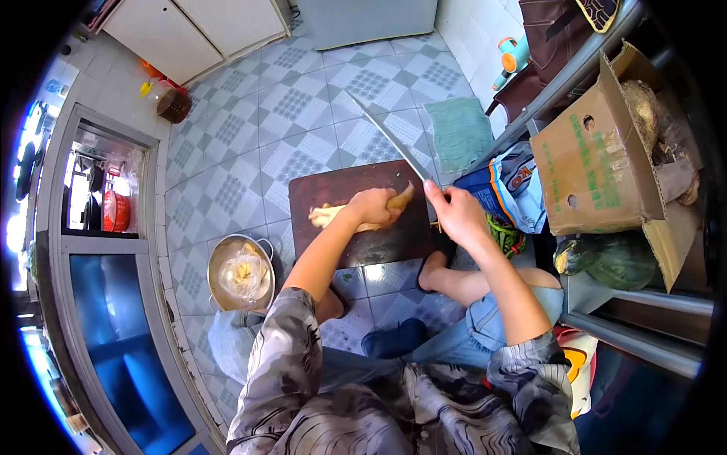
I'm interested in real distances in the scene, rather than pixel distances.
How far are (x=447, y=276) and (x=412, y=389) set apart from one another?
0.32m

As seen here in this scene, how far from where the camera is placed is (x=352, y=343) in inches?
29.14

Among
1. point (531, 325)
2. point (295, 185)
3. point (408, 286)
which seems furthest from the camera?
point (408, 286)

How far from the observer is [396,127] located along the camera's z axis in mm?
751

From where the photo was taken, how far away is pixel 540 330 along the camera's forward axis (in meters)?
0.23

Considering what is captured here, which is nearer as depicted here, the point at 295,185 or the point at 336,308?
the point at 295,185

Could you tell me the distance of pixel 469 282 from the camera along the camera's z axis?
0.46m

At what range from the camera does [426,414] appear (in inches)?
9.87

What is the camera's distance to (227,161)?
0.80 meters

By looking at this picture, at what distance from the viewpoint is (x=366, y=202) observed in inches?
17.54

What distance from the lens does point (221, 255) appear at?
0.72 meters

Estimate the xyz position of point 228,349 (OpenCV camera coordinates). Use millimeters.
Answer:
(-233, 192, 305)

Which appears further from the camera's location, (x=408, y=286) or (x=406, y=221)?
(x=408, y=286)

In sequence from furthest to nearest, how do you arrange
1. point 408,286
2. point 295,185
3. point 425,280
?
point 408,286, point 425,280, point 295,185

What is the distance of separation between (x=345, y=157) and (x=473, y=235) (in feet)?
1.92

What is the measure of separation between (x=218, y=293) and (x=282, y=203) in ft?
1.40

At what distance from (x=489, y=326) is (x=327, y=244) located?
30.7cm

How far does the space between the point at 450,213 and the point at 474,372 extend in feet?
0.89

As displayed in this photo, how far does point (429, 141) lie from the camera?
2.424 ft

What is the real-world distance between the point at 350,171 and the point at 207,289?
0.79 metres

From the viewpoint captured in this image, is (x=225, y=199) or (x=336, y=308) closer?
(x=336, y=308)

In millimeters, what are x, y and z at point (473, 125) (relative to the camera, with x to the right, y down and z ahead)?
(387, -398, 726)

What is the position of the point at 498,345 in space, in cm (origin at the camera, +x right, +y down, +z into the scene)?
(21.9, 18.5, 31.4)
